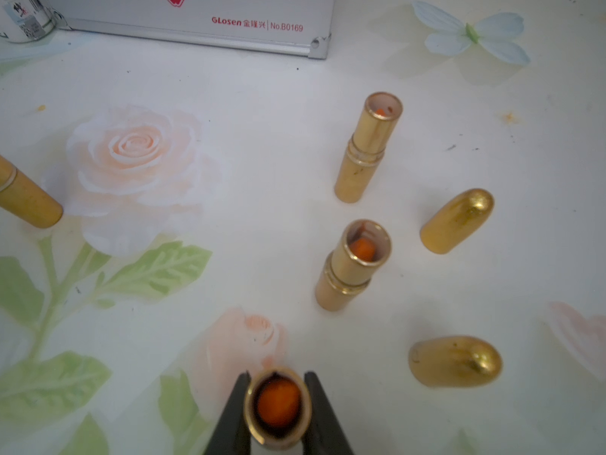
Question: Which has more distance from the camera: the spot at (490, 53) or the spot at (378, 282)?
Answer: the spot at (490, 53)

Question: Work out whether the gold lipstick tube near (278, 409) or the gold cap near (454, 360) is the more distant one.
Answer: the gold cap

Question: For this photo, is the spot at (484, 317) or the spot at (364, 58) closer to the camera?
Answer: the spot at (484, 317)

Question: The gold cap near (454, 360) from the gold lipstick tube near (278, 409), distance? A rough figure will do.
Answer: 76 mm

